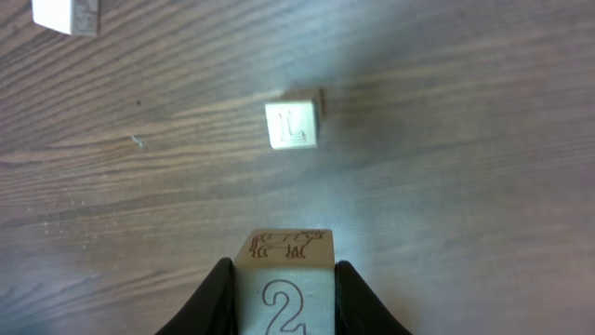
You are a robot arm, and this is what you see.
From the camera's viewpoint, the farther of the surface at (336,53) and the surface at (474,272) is the surface at (474,272).
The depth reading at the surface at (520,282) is 0.280m.
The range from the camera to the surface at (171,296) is 0.353m.
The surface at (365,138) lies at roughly 0.249m from the camera.
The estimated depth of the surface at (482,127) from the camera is 0.233m.
